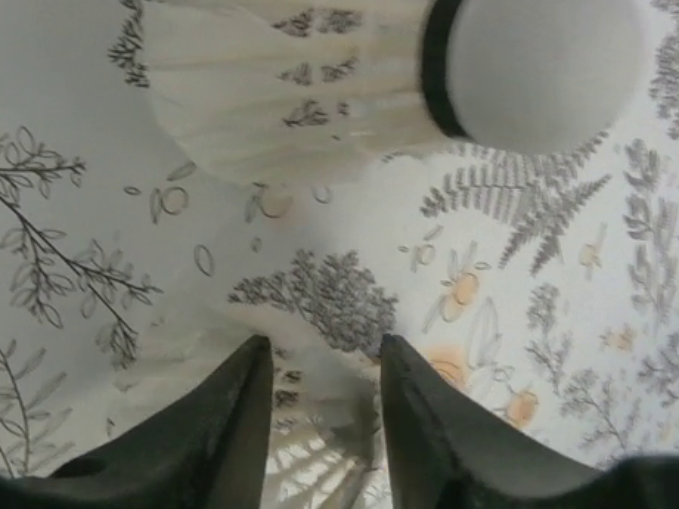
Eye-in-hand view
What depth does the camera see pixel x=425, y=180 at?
18.3 centimetres

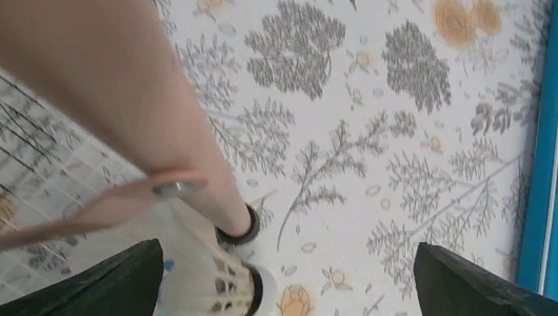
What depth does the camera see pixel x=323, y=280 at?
23.3 centimetres

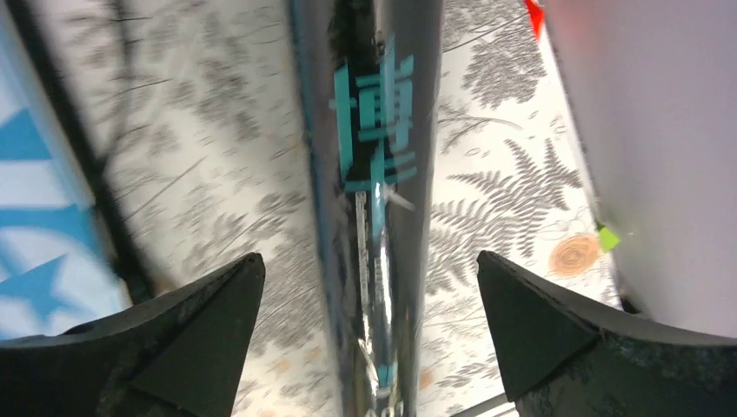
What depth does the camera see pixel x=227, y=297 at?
10.9 centimetres

